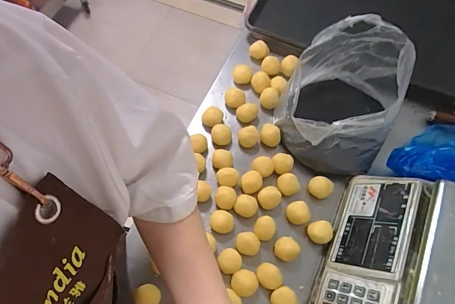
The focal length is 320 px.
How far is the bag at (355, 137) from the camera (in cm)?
58.6
